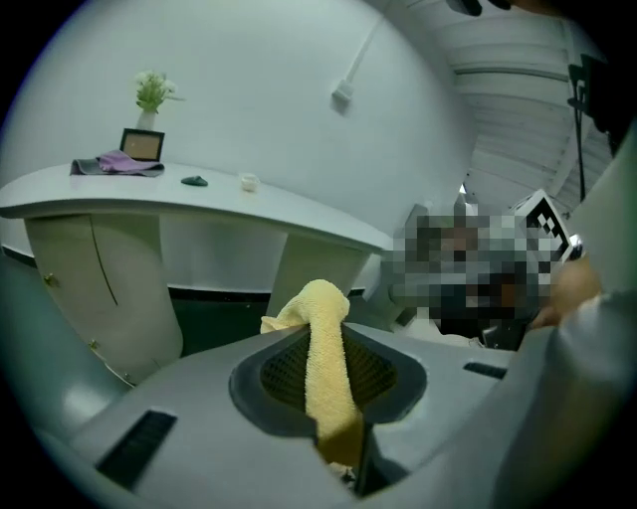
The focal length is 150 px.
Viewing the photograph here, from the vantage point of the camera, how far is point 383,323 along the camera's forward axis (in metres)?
1.240

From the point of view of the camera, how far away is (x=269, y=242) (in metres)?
0.798

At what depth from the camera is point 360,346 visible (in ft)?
0.274

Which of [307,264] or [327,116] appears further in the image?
[327,116]

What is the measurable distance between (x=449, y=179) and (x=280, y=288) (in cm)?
195.6

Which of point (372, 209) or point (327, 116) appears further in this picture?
point (372, 209)

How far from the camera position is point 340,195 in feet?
2.735

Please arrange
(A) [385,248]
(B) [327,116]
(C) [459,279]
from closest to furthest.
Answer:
(C) [459,279]
(A) [385,248]
(B) [327,116]

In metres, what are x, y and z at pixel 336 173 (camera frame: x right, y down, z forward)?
(0.092, -0.430, 0.754)

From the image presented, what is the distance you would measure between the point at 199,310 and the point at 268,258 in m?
0.521

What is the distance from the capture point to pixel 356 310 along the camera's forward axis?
1277 millimetres

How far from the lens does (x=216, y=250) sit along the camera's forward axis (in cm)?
68.6

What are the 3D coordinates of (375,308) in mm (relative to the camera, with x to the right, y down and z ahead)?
(557, 561, 1398)

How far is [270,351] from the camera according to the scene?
6.6cm

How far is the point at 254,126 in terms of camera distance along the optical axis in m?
0.489

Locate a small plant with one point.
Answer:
[151,92]

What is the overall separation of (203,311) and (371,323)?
125.1cm

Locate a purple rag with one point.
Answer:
(124, 163)

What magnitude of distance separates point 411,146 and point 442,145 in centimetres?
51.1
